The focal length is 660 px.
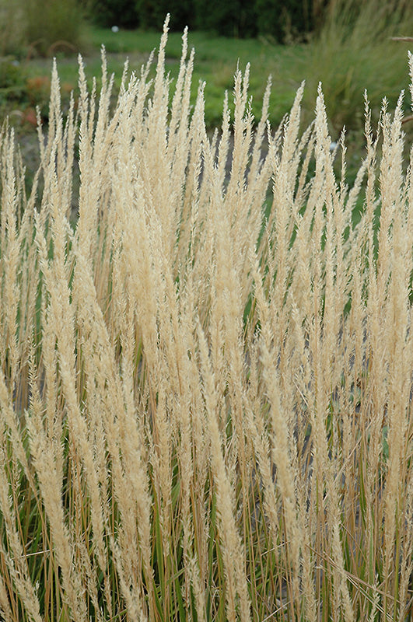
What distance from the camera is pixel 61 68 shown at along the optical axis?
10.0 metres

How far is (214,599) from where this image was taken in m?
1.62

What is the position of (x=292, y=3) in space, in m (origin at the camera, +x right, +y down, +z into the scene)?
(1.73, -6.17, 13.34)

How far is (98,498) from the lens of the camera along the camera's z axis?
1209 mm

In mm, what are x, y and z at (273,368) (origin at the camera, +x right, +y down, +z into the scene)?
(115, 98, 1145)

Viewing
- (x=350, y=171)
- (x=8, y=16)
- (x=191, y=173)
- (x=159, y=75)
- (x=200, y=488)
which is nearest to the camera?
(x=200, y=488)

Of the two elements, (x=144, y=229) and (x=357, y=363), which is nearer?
(x=144, y=229)

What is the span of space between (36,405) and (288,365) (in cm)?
68

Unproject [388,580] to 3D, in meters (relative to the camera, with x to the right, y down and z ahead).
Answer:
(0.41, 0.61, 1.50)

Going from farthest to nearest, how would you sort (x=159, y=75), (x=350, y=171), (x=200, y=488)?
1. (x=350, y=171)
2. (x=159, y=75)
3. (x=200, y=488)

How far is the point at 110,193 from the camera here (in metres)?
2.75

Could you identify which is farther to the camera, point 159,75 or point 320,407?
point 159,75

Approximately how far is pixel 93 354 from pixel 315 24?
12.4 metres

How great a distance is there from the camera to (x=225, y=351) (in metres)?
1.50

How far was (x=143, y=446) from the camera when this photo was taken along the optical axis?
1.52 meters

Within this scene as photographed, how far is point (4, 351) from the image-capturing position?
6.67 ft

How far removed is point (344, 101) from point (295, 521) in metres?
6.25

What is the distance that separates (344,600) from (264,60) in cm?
1062

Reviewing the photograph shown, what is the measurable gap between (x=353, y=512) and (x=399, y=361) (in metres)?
0.48

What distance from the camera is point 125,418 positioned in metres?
1.21

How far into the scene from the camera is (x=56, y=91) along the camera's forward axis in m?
2.53

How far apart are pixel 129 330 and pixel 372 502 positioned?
2.25 ft

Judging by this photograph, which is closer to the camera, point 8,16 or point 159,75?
point 159,75
